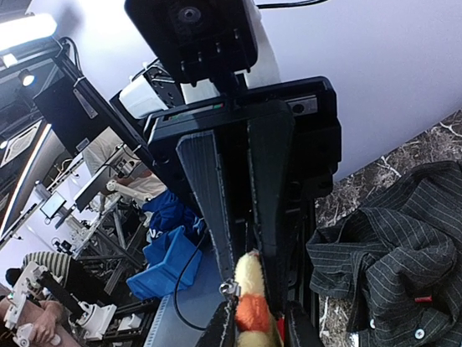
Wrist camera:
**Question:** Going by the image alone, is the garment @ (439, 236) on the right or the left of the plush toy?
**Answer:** Right

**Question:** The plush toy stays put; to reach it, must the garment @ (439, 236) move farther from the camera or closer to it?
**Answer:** Closer

